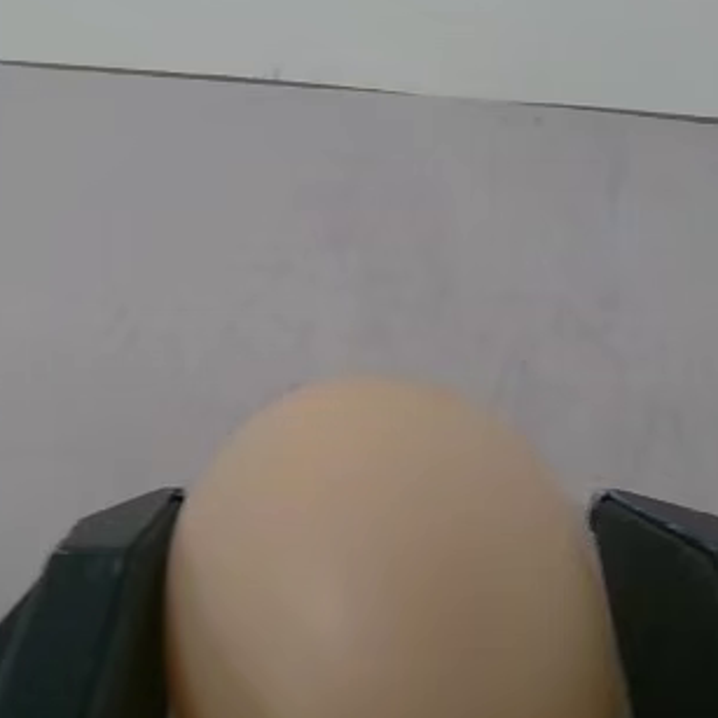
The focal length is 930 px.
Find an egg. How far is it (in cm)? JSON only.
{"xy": [391, 641], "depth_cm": 7.3}
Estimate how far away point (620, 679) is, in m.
0.09
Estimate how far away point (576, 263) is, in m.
0.13
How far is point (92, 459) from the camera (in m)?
0.11
